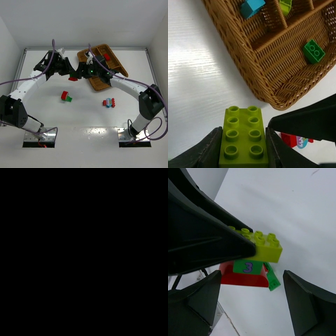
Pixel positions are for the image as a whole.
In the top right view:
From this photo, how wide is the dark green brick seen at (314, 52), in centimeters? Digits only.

5.0

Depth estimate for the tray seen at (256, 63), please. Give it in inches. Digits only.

12.5

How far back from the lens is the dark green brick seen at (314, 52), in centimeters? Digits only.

43.7

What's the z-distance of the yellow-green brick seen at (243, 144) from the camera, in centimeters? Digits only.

13.1

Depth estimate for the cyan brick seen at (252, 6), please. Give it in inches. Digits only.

12.6

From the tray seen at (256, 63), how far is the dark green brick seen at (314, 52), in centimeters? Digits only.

18.7

